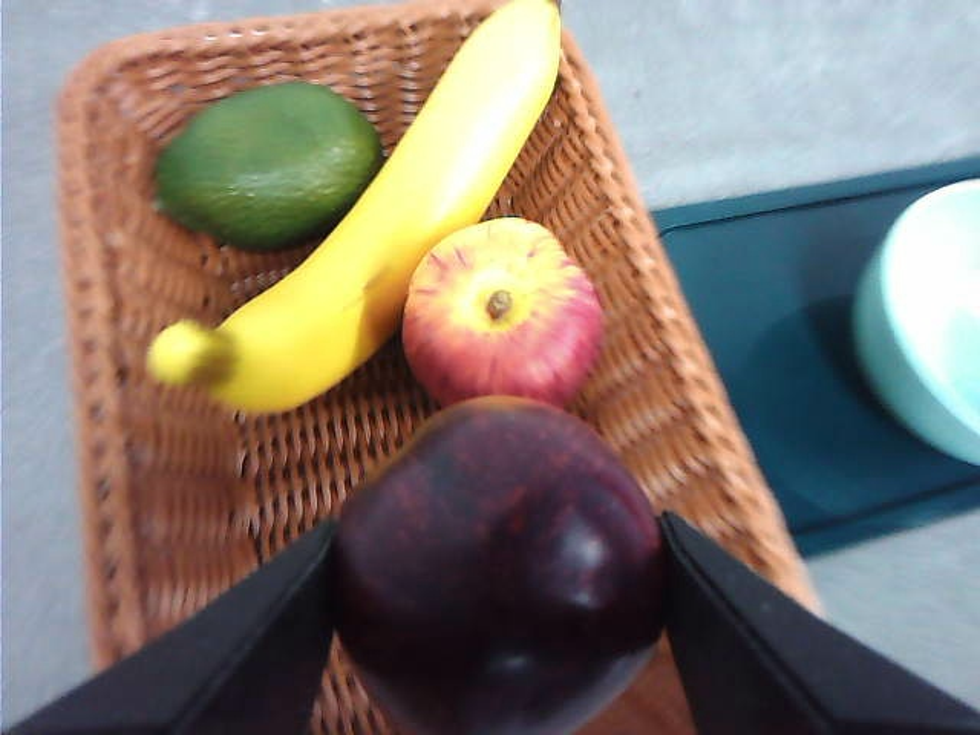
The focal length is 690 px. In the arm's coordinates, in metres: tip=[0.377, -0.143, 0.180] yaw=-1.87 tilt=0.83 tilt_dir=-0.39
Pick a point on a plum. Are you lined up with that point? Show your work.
Plum: at (501, 565)
Going straight down, the gripper lands at: (507, 535)
Offset right in the picture ≈ -0.003 m
Offset up in the picture ≈ -0.010 m
Picture right, in the arm's axes = (cos(yaw), sin(yaw)) = (cos(-1.87), sin(-1.87)) = (-0.295, -0.956)
Picture up, in the arm's axes = (-sin(yaw), cos(yaw)) = (0.956, -0.295)
Move = offset right × picture right + offset up × picture up = -0.003 × (-0.295, -0.956) + (-0.010) × (0.956, -0.295) = (-0.009, 0.006) m
Target = tip + move = (0.377, -0.143) + (-0.009, 0.006) = (0.368, -0.137) m
Length of the move = √((-0.009)² + 0.006²) = 0.011 m
Lined up (within 0.02 m)? 0.011 < 0.02, so yes
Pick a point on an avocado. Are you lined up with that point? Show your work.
Avocado: at (268, 163)
Going straight down, the gripper lands at: (507, 535)
Offset right in the picture ≈ -0.077 m
Offset up in the picture ≈ 0.152 m
Picture right, in the arm's axes = (cos(yaw), sin(yaw)) = (cos(-1.87), sin(-1.87)) = (-0.295, -0.956)
Picture up, in the arm's axes = (-sin(yaw), cos(yaw)) = (0.956, -0.295)
Move = offset right × picture right + offset up × picture up = -0.077 × (-0.295, -0.956) + 0.152 × (0.956, -0.295) = (0.168, 0.029) m
Target = tip + move = (0.377, -0.143) + (0.168, 0.029) = (0.545, -0.114) m
Length of the move = √(0.168² + 0.029²) = 0.170 m
Lined up (within 0.02 m)? 0.170 ≥ 0.02, so no
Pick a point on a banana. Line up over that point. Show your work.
Banana: at (375, 230)
Going straight down, the gripper lands at: (507, 535)
Offset right in the picture ≈ -0.038 m
Offset up in the picture ≈ 0.130 m
Picture right, in the arm's axes = (cos(yaw), sin(yaw)) = (cos(-1.87), sin(-1.87)) = (-0.295, -0.956)
Picture up, in the arm's axes = (-sin(yaw), cos(yaw)) = (0.956, -0.295)
Move = offset right × picture right + offset up × picture up = -0.038 × (-0.295, -0.956) + 0.130 × (0.956, -0.295) = (0.135, -0.002) m
Target = tip + move = (0.377, -0.143) + (0.135, -0.002) = (0.512, -0.145) m
Length of the move = √(0.135² + (-0.002)²) = 0.135 m
Already lined up (within 0.02 m)? 0.135 ≥ 0.02, so no
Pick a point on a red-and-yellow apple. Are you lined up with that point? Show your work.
Red-and-yellow apple: at (501, 311)
Going straight down, the gripper lands at: (507, 535)
Offset right in the picture ≈ 0.006 m
Offset up in the picture ≈ 0.089 m
Picture right, in the arm's axes = (cos(yaw), sin(yaw)) = (cos(-1.87), sin(-1.87)) = (-0.295, -0.956)
Picture up, in the arm's axes = (-sin(yaw), cos(yaw)) = (0.956, -0.295)
Move = offset right × picture right + offset up × picture up = 0.006 × (-0.295, -0.956) + 0.089 × (0.956, -0.295) = (0.083, -0.032) m
Target = tip + move = (0.377, -0.143) + (0.083, -0.032) = (0.460, -0.175) m
Length of the move = √(0.083² + (-0.032)²) = 0.089 m
Lined up (within 0.02 m)? 0.089 ≥ 0.02, so no
